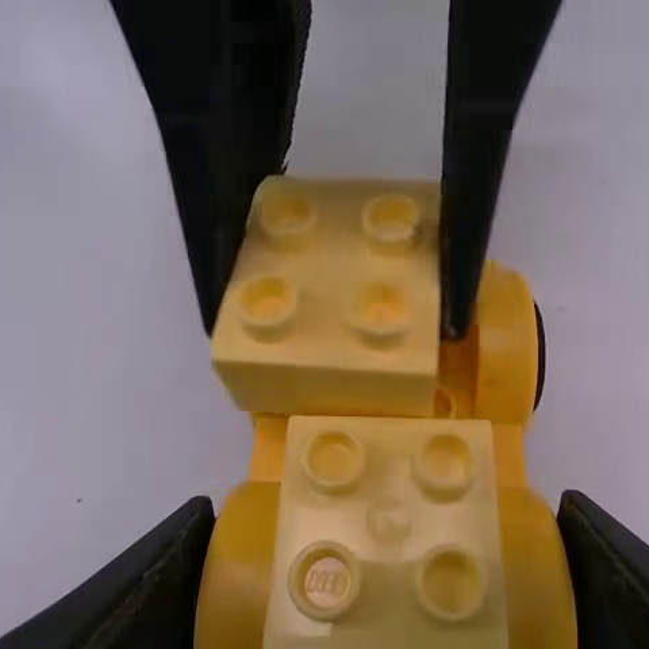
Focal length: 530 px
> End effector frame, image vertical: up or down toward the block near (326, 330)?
Up
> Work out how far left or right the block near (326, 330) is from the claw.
Left: 0.9 centimeters
